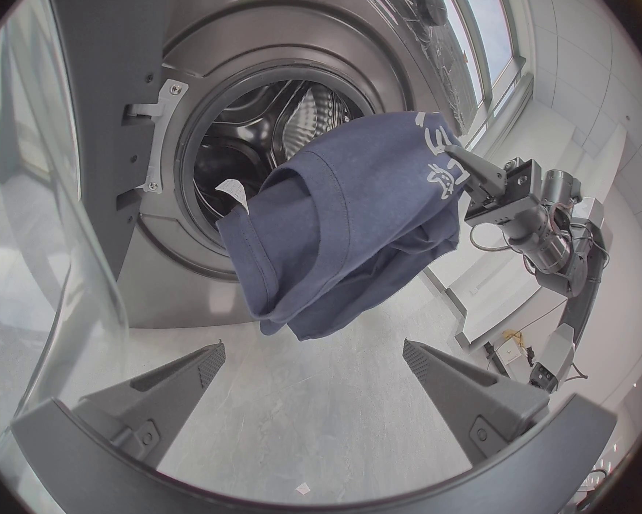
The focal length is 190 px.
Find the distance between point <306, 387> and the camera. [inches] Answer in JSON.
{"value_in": 20.3}
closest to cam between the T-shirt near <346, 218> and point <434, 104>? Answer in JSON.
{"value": "T-shirt near <346, 218>"}
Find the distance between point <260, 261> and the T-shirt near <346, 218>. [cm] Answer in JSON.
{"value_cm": 7.2}
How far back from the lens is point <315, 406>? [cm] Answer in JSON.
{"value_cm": 48.1}
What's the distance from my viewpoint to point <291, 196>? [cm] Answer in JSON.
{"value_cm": 14.3}
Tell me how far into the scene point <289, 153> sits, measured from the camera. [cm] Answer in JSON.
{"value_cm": 50.1}
